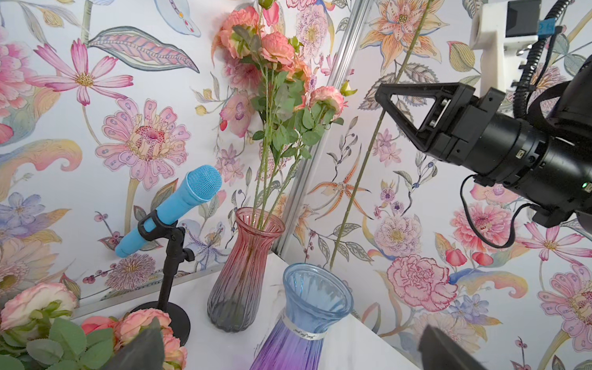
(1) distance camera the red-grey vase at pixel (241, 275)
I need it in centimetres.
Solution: About 49.5cm.
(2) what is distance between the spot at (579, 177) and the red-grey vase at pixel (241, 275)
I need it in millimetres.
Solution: 466mm
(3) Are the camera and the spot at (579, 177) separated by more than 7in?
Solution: Yep
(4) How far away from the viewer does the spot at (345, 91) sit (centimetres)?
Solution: Maybe 65.0cm.
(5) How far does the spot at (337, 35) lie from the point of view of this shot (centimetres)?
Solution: 74.7cm, roughly.
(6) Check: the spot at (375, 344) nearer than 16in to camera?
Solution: Nope
